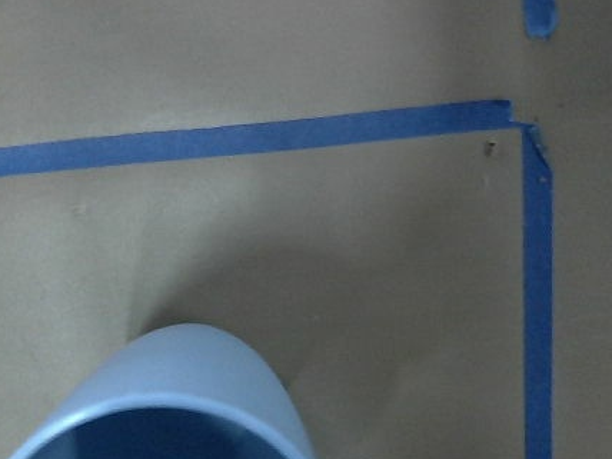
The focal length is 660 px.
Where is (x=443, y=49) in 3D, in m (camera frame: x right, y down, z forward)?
(0.044, -0.058, 0.218)

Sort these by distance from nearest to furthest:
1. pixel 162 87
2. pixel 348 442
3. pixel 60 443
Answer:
pixel 60 443
pixel 162 87
pixel 348 442

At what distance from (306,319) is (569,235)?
9.5 centimetres

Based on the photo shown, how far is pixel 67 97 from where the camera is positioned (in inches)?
8.76

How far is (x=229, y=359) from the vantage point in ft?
0.650

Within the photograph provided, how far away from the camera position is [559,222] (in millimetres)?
227

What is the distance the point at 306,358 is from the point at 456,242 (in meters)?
0.067

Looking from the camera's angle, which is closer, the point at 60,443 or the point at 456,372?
the point at 60,443

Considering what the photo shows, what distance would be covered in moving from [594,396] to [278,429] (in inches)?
5.48

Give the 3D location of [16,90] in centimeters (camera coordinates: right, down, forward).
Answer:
(-9.8, -4.7, 22.2)

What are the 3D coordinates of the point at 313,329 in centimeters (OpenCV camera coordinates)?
(0.3, 3.6, 23.6)

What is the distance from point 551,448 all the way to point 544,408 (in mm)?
16

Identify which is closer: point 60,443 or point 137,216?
point 60,443

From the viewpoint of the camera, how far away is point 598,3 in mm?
214

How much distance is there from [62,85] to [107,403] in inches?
4.70

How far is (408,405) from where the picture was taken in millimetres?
240

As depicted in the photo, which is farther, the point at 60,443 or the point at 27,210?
the point at 27,210

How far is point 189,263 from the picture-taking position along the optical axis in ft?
0.762

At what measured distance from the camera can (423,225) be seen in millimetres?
228

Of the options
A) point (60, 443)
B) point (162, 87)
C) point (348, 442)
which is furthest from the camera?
point (348, 442)

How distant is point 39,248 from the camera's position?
23.2cm

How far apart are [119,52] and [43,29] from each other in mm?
26

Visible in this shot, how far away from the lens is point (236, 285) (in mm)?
233
